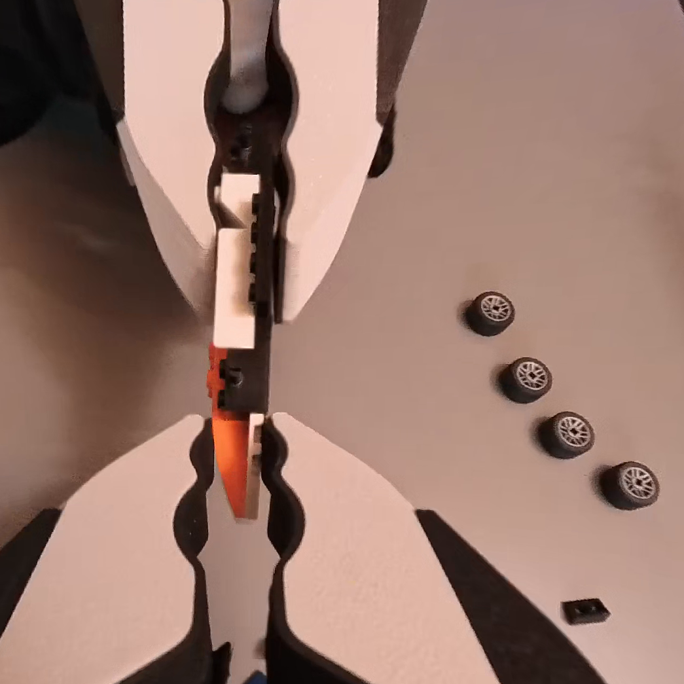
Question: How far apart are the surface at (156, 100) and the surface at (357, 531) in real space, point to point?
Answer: approximately 122 mm

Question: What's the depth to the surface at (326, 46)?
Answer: approximately 159 mm

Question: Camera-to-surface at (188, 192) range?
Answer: approximately 143 mm

